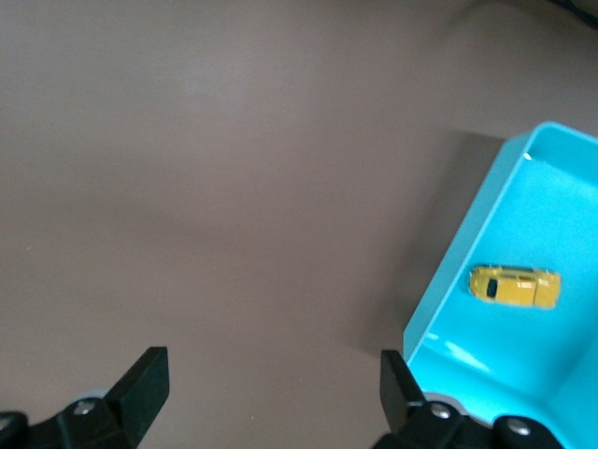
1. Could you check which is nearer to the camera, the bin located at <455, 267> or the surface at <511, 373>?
Going with the bin located at <455, 267>.
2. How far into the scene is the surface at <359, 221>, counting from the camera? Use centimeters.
Its depth is about 50 centimeters.
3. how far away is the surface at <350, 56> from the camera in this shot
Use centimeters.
The depth is 46 centimeters.
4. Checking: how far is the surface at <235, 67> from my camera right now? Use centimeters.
I'd estimate 49 centimeters.
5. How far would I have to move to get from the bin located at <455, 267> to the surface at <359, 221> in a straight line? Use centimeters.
Best guess: 14 centimeters.
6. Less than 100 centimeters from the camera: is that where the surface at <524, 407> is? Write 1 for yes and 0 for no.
1
